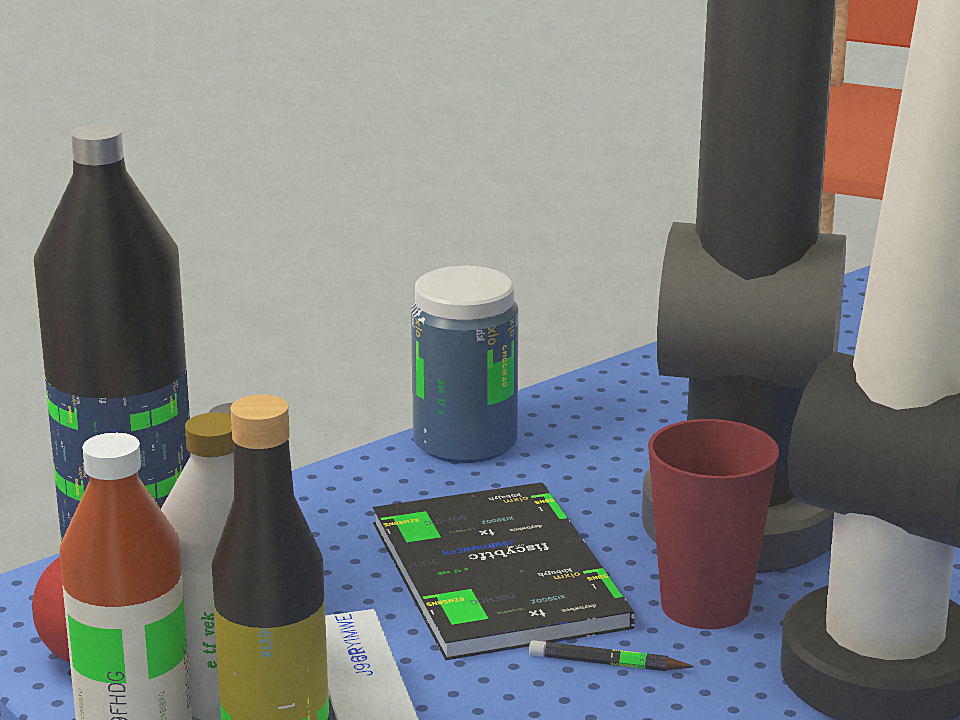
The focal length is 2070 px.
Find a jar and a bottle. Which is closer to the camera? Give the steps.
Jar: pixel (464, 364), depth ≈ 148.4 cm
Bottle: pixel (123, 594), depth ≈ 111.0 cm
Comparison: 111.0 < 148.4
Answer: bottle
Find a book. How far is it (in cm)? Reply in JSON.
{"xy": [500, 570], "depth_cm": 135.6}
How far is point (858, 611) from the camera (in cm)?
121.5
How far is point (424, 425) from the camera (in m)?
1.519
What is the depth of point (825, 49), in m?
1.283
